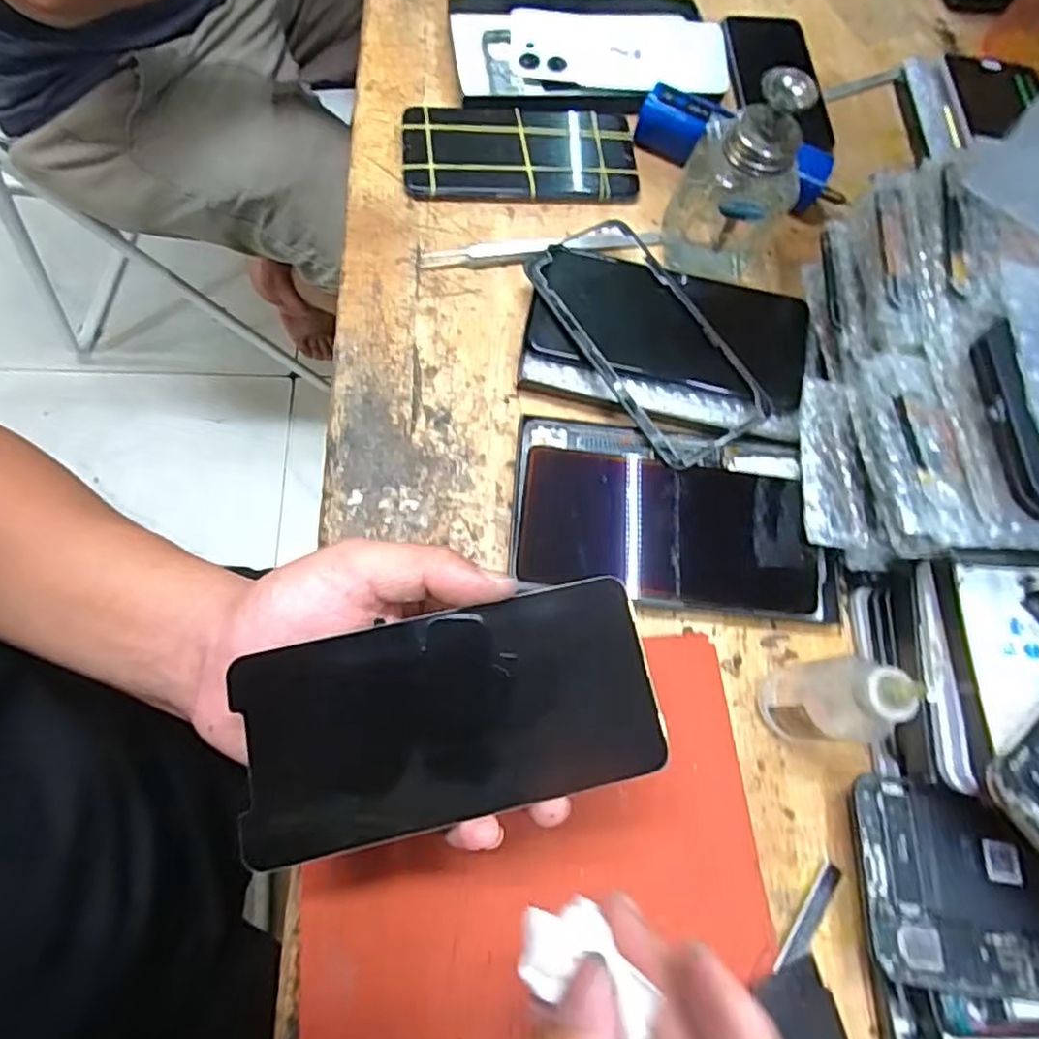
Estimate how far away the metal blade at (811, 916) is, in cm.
30.3
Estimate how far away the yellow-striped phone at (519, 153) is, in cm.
45.7
